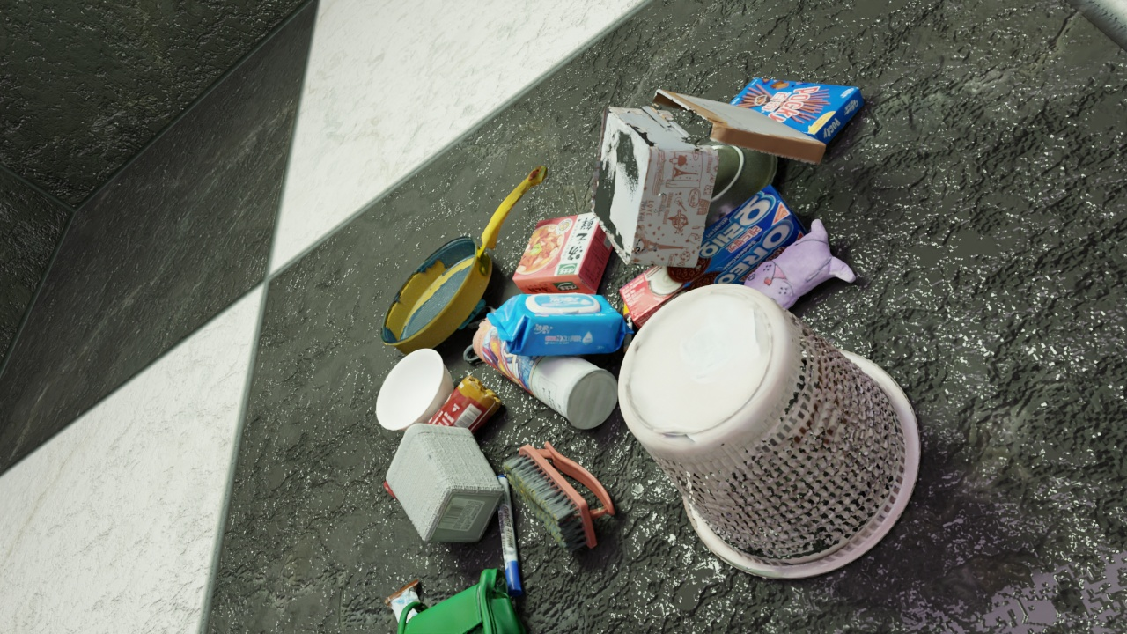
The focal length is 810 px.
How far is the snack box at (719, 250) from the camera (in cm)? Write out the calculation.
Edge pixels: (627, 322), (790, 208)
Real size across the line of sight ≈ 21.9 cm
Apparent size = √((790 − 627)² + (322 − 208)²) = 199 px
Depth = focal length × real size / apparent size = 810 × 21.9 / 199 = 89.1 cm
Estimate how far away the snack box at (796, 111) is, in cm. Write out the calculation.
Edge pixels: (754, 78), (850, 120)
Real size across the line of sight ≈ 12.4 cm
Apparent size = √((850 − 754)² + (120 − 78)²) = 105 px
Depth = focal length × real size / apparent size = 810 × 12.4 / 105 = 95.7 cm
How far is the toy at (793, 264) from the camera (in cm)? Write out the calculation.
Edge pixels: (745, 286), (822, 222)
Real size across the line of sight ≈ 10.2 cm
Apparent size = √((822 − 745)² + (286 − 222)²) = 100 px
Depth = focal length × real size / apparent size = 810 × 10.2 / 100 = 82.6 cm
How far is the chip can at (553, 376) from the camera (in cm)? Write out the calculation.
Edge pixels: (472, 339), (615, 408)
Real size across the line of sight ≈ 18.9 cm
Apparent size = √((615 − 472)² + (408 − 339)²) = 159 px
Depth = focal length × real size / apparent size = 810 × 18.9 / 159 = 96.3 cm
